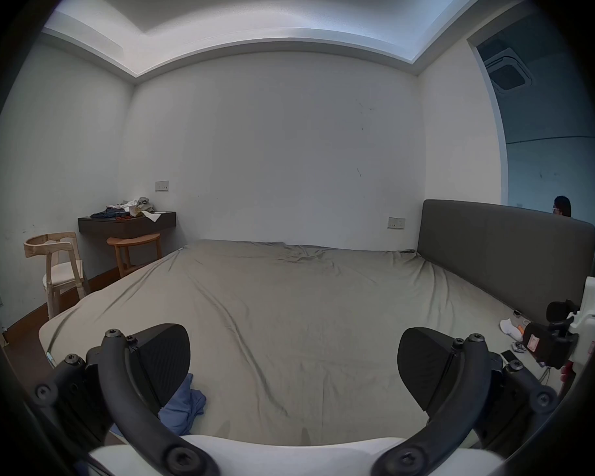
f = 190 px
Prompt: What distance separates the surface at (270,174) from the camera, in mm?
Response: Maybe 1417 mm.

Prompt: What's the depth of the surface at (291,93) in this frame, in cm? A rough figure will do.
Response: Depth: 126 cm.

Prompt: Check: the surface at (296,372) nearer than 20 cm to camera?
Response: nope

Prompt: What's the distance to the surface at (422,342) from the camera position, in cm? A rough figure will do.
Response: Depth: 6 cm.

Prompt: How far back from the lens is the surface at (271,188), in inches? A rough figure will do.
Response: Around 57 in.

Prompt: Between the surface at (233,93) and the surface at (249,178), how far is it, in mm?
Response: About 828 mm.

